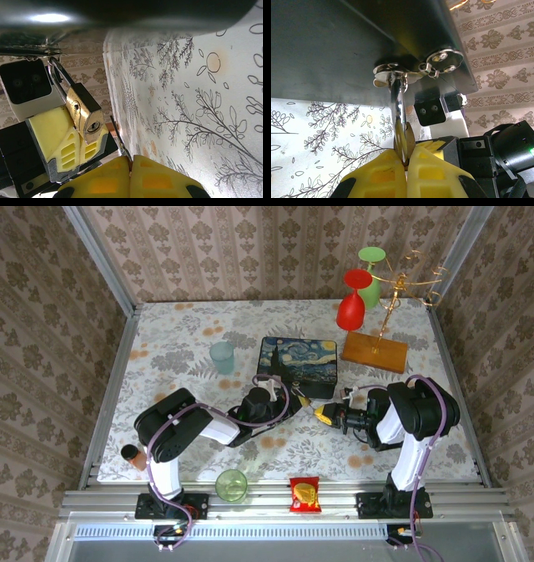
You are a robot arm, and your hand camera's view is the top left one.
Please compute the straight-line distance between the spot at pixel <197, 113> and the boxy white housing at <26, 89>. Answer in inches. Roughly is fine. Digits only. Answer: 7
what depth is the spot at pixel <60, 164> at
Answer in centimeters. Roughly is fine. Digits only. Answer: 13
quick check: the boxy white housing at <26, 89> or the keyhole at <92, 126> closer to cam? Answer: keyhole
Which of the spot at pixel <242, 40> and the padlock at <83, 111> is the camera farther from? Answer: padlock at <83, 111>
